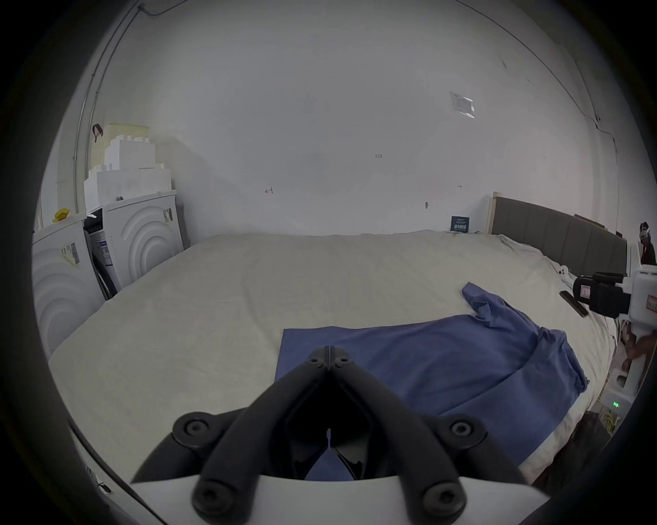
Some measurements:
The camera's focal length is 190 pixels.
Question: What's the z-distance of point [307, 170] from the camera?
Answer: 1009 millimetres.

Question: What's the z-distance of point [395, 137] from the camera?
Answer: 953 millimetres.

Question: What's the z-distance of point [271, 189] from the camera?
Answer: 1037 millimetres.

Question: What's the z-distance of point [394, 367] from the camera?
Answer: 274 millimetres.

